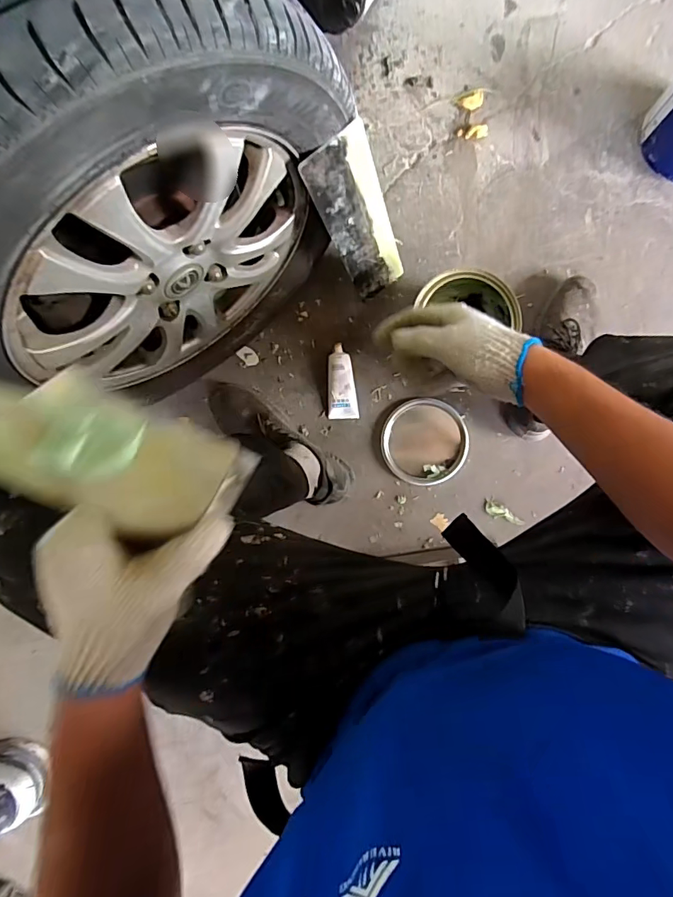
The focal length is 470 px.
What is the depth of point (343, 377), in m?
0.785
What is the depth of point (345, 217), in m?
0.649
